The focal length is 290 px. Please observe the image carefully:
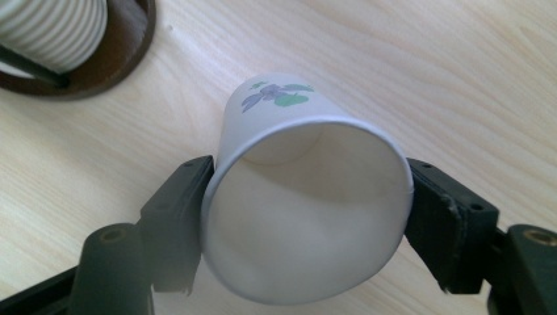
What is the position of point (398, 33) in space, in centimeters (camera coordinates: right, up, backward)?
(8.0, 8.2, -18.8)

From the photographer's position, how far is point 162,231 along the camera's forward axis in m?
0.064

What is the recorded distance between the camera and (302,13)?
181 mm

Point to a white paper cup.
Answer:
(269, 104)

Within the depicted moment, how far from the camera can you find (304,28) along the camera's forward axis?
0.181 meters

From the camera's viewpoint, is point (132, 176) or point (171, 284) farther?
point (132, 176)

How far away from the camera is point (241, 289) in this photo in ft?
0.268

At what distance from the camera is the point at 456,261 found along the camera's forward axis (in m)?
0.069

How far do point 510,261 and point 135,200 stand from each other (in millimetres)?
171

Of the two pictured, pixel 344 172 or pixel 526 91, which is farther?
pixel 526 91

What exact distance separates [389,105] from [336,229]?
0.361 feet

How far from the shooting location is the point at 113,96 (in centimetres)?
16.7

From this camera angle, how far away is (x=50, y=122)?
16.2 centimetres

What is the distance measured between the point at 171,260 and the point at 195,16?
155 mm

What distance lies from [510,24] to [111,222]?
293 mm

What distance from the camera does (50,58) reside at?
0.136 meters

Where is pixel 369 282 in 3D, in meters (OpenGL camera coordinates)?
(0.059, -0.081, -0.182)
